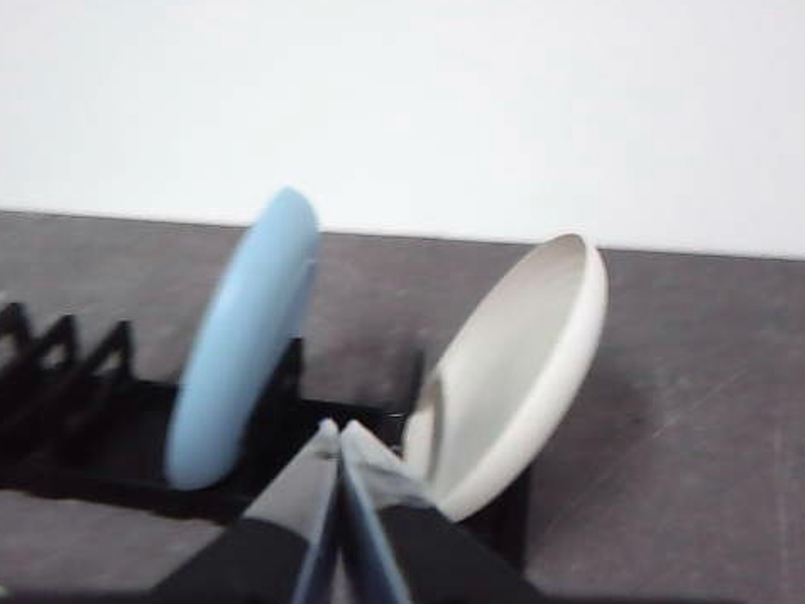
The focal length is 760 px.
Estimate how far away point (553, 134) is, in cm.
74.7
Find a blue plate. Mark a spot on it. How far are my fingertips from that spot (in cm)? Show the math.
Where the fingertips would meet: at (340, 447), depth ≈ 13.4 cm
Blue plate: at (254, 315), depth ≈ 38.0 cm
Ahead = object depth - fingertip depth = 38.0 - 13.4 = 24.6 cm
Right of the fingertips ≈ -4.3 cm
Down from the fingertips ≈ -1.8 cm
Total distance = sqrt(ahead^2 + right^2 + down^2) = sqrt(24.6^2 + (-4.3)^2 + (-1.8)^2) = 25.0 cm
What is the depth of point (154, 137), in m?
0.833
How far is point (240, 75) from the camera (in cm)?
77.8
